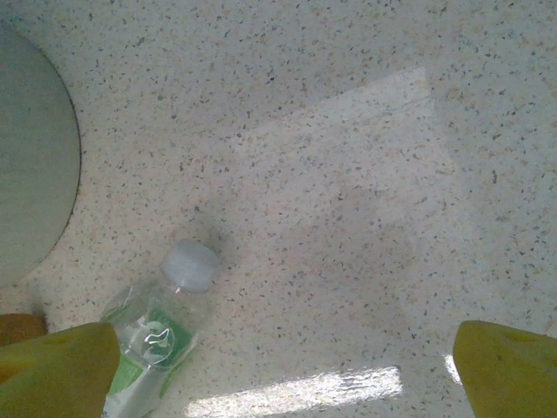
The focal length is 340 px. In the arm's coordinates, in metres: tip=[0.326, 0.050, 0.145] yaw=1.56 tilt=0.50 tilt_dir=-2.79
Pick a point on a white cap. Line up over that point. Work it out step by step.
White cap: at (190, 265)
Where the gripper would land: (322, 265)
Offset right in the image ≈ -0.074 m
Offset up in the image ≈ 0.005 m
Image right, in the arm's axes = (cos(yaw), sin(yaw)) = (cos(1.56), sin(1.56)) = (0.011, 1.000)
Image up, in the arm's axes = (-sin(yaw), cos(yaw)) = (-1.000, 0.011)
Move = offset right × image right + offset up × image up = -0.074 × (0.011, 1.000) + 0.005 × (-1.000, 0.011) = (-0.006, -0.074) m
Target = tip + move = (0.326, 0.050) + (-0.006, -0.074) = (0.320, -0.024) m
Length of the move = √((-0.006)² + (-0.074)²) = 0.074 m
Lined up to begin with (within 0.02 m)? 0.074 ≥ 0.02, so no
